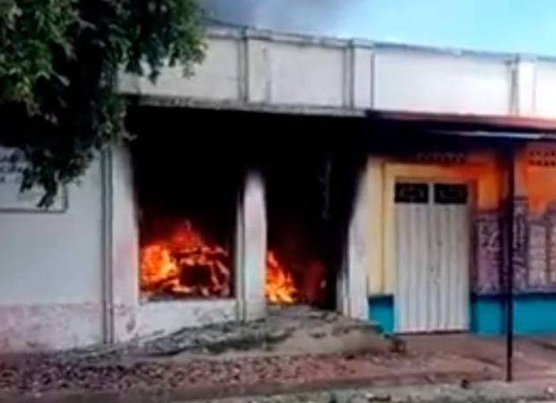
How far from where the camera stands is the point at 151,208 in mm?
14306

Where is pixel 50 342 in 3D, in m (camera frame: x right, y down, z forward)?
(-2.96, 1.84, 13.36)

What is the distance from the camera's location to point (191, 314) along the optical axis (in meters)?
14.1

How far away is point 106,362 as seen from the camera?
12641mm

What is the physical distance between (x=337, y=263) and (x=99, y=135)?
5.91 metres

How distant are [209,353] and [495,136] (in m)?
4.77

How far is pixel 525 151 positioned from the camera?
16.7 metres

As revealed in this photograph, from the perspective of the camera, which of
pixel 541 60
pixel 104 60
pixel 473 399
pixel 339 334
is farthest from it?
pixel 541 60

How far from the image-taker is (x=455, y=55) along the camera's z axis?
1596cm

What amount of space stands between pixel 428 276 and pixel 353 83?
132 inches

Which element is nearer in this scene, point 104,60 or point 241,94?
point 104,60

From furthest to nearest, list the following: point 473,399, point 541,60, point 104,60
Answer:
1. point 541,60
2. point 473,399
3. point 104,60

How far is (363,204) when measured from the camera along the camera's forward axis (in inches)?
607

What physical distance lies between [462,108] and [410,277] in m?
2.79

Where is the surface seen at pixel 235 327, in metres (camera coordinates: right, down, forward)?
(-0.58, 1.73, 14.08)

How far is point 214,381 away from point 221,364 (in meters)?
1.04

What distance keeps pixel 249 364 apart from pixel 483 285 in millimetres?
5158

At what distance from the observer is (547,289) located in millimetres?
16809

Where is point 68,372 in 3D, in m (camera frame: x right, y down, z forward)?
(-2.46, 2.01, 12.07)

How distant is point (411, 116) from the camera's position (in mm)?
14344

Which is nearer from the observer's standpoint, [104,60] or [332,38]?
[104,60]

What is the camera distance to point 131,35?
9.73 meters

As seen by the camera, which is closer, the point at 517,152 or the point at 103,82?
the point at 103,82
